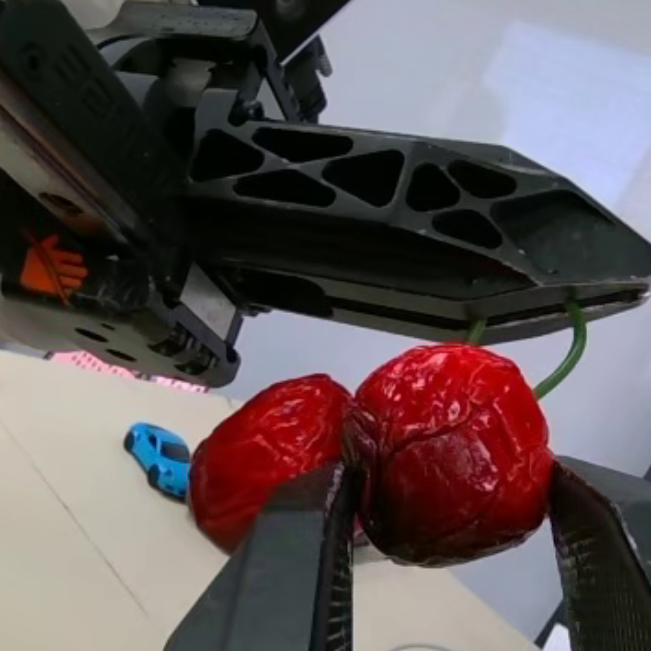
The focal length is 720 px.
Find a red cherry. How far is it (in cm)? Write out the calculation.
Location: (447, 427)
Edge pixels: (431, 347), (470, 560)
Span in pixels = √((470 - 431)² + (560 - 347)²) = 217 px
Actual span ≈ 3.0 cm
Distance = focal length × actual span / span in pixels = 720 × 3.0 / 217 = 10.0 cm
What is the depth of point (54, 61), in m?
0.089
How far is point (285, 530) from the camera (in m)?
0.073
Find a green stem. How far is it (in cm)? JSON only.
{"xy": [578, 313], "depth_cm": 10.8}
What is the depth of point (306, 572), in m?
0.068
